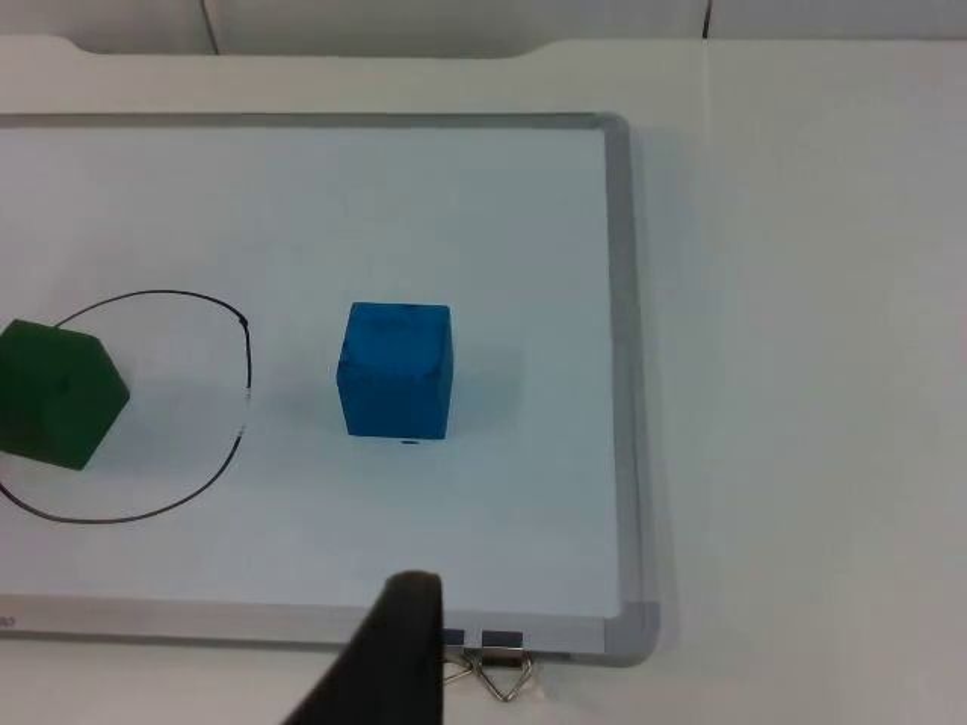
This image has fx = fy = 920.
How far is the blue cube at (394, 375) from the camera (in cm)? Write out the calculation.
Actual size: about 6.8 cm
Edges: (392, 436), (397, 304)
Apparent size = sqrt((397 - 392)^2 + (436 - 304)^2) = 132 px
Depth = focal length * actual size / apparent size = 920 * 6.8 / 132 = 47.4 cm
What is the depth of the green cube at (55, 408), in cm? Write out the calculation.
Actual size: about 6.7 cm
Edges: (44, 461), (72, 331)
Apparent size = sqrt((72 - 44)^2 + (461 - 331)^2) = 133 px
Depth = focal length * actual size / apparent size = 920 * 6.7 / 133 = 46.3 cm
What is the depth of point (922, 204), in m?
0.587
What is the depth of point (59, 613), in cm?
42.5
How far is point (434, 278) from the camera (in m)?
0.554
